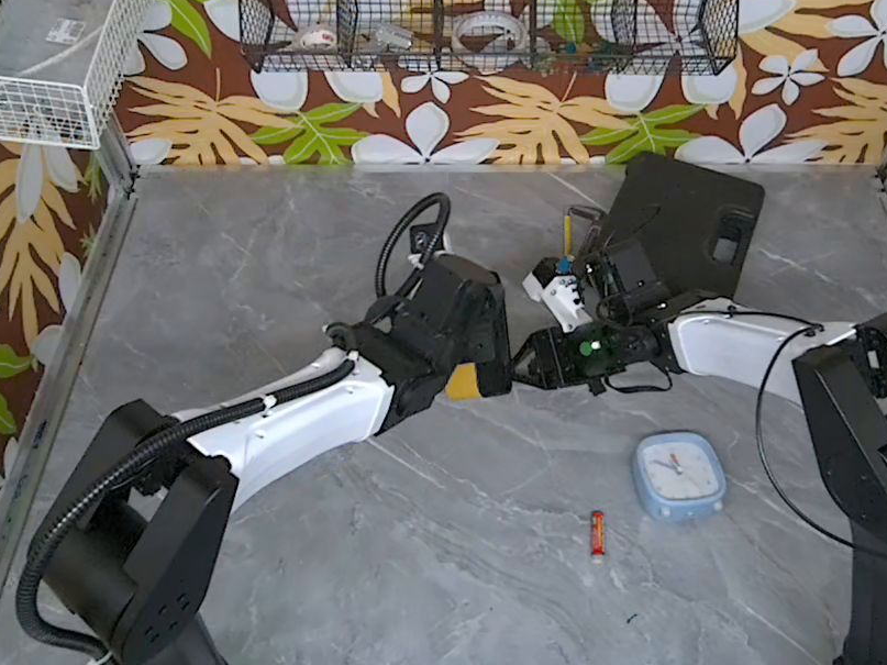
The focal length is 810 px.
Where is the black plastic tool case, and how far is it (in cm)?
(675, 226), 108.5 cm
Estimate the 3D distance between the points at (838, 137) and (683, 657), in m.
0.797
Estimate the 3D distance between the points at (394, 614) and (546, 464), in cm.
23.6
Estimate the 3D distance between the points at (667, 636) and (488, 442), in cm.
27.9
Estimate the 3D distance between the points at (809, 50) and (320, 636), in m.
0.954
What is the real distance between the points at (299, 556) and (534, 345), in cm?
34.3
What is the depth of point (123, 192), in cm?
125.7
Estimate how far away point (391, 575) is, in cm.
86.1
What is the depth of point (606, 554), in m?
0.871
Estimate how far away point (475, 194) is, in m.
1.202
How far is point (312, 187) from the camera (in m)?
1.217
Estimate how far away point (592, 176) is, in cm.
122.9
